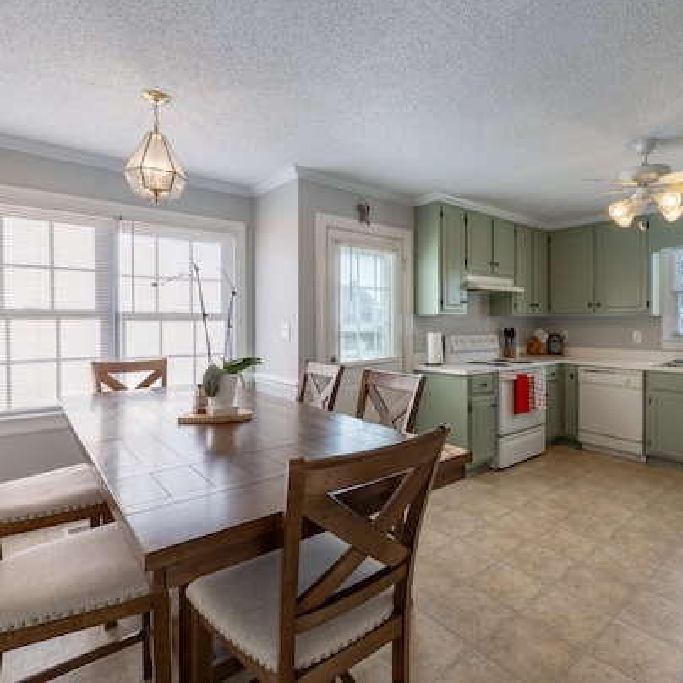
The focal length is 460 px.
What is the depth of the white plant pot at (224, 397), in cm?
201.6
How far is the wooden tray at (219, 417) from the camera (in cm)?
197.9
